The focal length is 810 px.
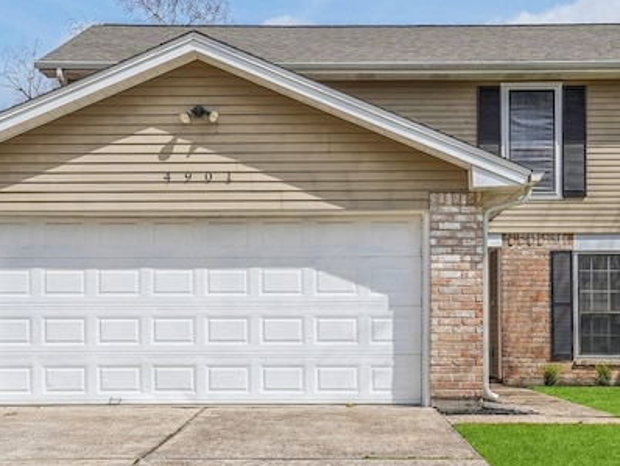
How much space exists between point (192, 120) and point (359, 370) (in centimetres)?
345

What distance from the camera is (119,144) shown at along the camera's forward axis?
30.7ft

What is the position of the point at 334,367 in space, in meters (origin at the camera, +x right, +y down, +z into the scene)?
(0.28, 1.56, 9.33)

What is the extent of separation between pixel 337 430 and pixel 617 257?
23.9 feet

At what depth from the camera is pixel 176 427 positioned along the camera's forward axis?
7.76 m

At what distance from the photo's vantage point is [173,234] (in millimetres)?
9511

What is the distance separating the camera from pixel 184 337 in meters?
9.41

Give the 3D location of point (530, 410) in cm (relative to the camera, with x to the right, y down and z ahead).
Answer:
(252, 203, 913)

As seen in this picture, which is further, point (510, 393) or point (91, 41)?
point (91, 41)

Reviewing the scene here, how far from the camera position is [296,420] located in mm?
8238

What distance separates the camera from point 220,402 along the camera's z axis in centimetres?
937

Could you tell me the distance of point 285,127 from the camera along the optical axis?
9.30 metres

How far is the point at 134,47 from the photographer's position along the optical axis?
1439 cm

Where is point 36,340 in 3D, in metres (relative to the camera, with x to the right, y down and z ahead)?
(-3.18, 1.25, 9.40)

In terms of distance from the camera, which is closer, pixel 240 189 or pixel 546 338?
pixel 240 189

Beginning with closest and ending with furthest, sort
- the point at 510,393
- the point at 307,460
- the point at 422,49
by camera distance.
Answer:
1. the point at 307,460
2. the point at 510,393
3. the point at 422,49

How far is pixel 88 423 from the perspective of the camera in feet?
26.7

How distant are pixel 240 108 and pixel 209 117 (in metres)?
0.38

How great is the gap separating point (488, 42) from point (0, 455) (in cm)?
1073

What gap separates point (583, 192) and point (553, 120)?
1.24m

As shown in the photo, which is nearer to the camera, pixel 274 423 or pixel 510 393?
pixel 274 423

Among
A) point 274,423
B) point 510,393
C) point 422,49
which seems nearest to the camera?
point 274,423

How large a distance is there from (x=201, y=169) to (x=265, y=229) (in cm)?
102
